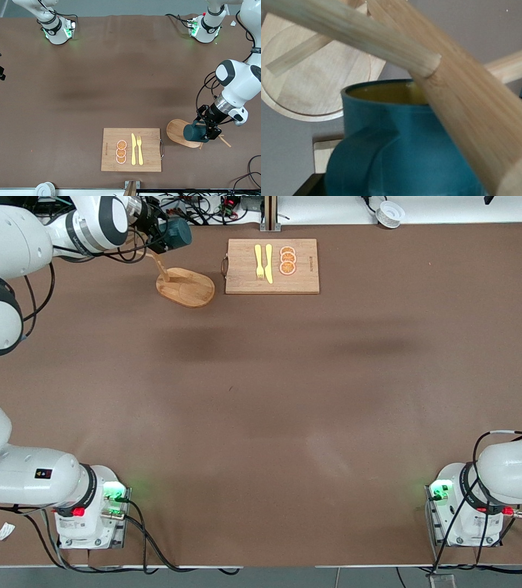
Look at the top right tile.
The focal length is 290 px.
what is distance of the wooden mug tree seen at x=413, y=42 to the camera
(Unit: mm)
95 mm

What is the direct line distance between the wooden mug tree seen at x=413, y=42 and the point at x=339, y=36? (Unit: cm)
2.8 cm

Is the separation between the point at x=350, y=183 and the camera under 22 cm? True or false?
true

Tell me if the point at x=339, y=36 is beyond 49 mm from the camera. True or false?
true

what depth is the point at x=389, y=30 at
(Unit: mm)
88 mm

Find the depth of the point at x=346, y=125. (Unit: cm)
14.1 cm

